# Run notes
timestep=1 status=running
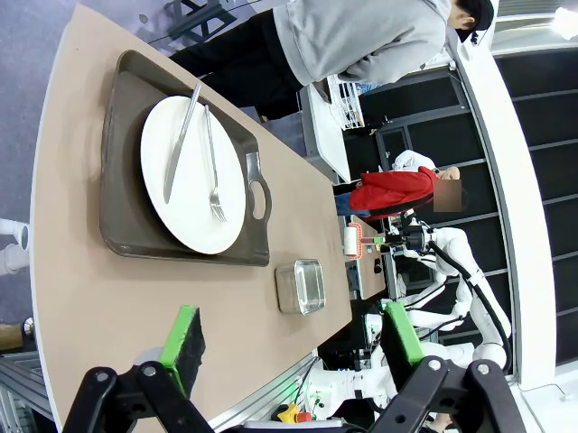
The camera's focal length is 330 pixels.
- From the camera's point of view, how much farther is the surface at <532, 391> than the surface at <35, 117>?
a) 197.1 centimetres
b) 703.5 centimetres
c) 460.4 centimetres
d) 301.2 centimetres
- a)
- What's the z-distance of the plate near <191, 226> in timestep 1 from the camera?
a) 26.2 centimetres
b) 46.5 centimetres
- b)
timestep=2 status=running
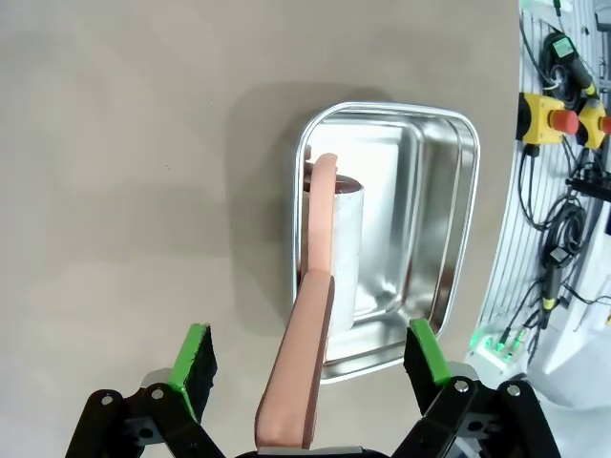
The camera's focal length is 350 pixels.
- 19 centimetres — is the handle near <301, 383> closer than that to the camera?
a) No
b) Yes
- b)
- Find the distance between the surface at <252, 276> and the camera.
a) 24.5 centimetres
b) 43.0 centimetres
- a)
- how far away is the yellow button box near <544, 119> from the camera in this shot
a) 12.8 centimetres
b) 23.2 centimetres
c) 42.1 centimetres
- c)
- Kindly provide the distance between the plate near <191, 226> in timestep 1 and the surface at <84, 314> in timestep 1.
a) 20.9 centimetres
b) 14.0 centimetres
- a)
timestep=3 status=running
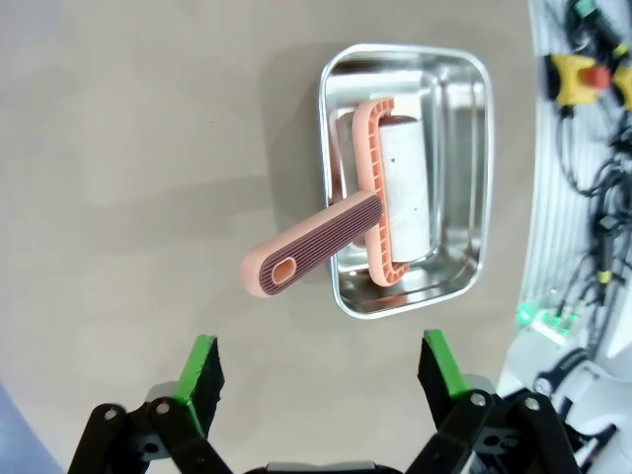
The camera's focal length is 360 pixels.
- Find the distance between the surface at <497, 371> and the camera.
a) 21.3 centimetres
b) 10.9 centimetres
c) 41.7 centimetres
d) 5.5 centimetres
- c)
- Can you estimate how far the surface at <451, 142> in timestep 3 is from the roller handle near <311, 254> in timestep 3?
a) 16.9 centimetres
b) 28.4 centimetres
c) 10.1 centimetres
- a)
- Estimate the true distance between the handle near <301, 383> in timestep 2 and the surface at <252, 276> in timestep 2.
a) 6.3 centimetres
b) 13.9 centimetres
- b)
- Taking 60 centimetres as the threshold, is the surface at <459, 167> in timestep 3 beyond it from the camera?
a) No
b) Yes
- a)
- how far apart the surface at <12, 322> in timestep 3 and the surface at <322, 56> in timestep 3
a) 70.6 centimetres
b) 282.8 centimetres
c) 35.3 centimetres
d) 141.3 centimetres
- c)
